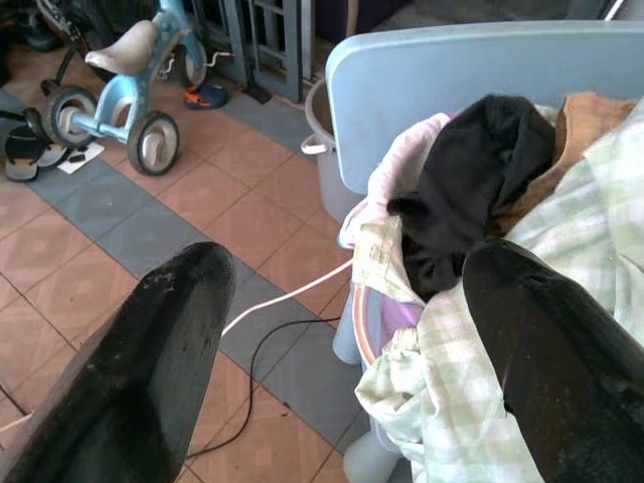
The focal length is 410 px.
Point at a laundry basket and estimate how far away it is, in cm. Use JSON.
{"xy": [320, 120], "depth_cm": 87.8}
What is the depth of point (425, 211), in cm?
29.6
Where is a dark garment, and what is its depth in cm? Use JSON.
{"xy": [486, 156], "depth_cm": 28.7}
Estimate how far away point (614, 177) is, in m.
0.233
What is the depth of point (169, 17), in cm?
112.7
